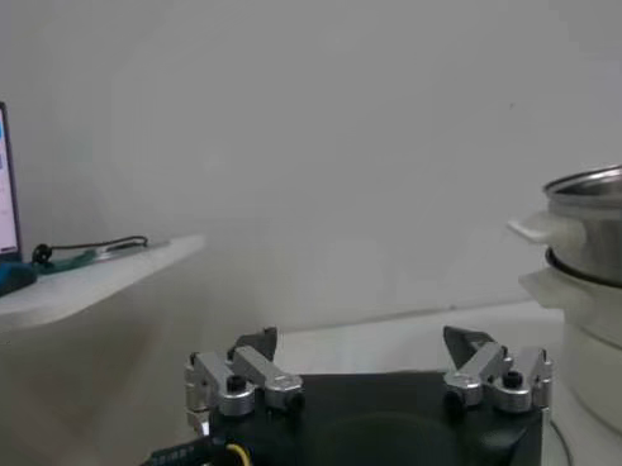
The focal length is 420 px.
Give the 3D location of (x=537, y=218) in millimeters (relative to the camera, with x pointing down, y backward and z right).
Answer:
(-14, -384, 218)

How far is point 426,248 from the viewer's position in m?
0.703

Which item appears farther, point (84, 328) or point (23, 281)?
point (84, 328)

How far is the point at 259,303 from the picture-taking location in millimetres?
768

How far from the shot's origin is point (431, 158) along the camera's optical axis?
67.5 centimetres

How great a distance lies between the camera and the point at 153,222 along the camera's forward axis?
2.537 ft

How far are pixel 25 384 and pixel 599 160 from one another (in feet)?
3.800

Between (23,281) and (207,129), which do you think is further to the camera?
(207,129)

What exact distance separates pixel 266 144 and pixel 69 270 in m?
0.347

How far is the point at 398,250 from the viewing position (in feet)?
2.330

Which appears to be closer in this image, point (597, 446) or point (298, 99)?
point (597, 446)

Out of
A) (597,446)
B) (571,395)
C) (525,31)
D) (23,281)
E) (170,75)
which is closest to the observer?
(597,446)

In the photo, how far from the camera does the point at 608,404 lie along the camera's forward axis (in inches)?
13.79

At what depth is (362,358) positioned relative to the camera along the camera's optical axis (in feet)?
1.965

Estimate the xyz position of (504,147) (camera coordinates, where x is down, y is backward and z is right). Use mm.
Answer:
(-138, -653, 314)

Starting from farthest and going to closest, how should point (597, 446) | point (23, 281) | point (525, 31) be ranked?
point (525, 31), point (23, 281), point (597, 446)

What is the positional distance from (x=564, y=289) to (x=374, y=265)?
378 mm

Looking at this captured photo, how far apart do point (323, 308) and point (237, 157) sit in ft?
1.000

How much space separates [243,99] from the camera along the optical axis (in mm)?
709

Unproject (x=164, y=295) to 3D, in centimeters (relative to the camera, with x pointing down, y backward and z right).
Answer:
(11.7, -79.6, -27.3)

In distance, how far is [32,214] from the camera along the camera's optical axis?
0.809m

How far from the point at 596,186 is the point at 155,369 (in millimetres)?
800

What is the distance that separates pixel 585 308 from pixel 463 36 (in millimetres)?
472
